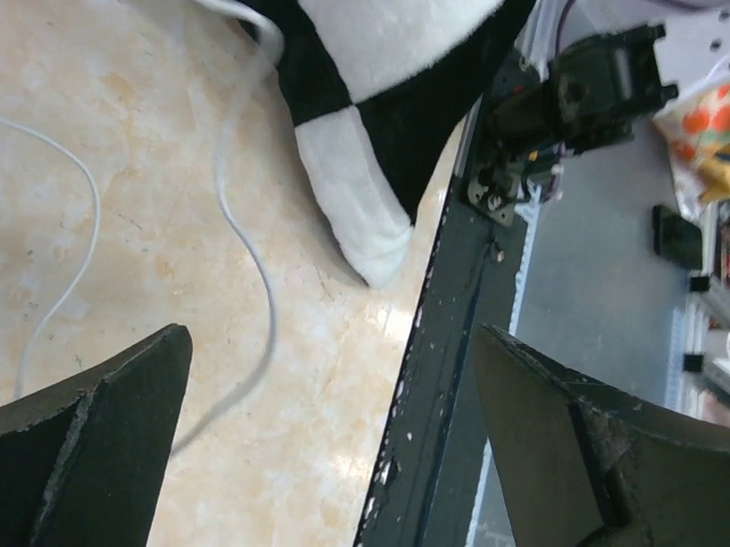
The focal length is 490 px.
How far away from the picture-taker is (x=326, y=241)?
0.375 meters

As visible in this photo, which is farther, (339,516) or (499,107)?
(499,107)

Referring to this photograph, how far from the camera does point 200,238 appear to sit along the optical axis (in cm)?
31.3

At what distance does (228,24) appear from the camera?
33.8 cm

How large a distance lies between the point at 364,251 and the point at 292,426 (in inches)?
5.29

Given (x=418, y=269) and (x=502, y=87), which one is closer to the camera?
(x=418, y=269)

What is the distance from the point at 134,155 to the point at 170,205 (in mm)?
37

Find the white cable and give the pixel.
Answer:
(245,239)

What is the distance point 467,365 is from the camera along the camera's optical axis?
453mm

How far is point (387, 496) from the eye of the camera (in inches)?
15.25

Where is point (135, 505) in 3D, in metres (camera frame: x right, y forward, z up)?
(-0.051, 0.104, -0.051)

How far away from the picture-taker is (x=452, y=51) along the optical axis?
276mm

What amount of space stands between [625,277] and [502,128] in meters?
0.300

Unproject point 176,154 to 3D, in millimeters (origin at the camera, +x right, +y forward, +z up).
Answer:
(-121, 307, 76)

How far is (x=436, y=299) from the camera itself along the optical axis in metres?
0.441

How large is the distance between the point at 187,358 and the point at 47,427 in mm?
73

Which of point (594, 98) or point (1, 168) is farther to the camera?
point (594, 98)

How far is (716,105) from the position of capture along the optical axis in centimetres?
68.6
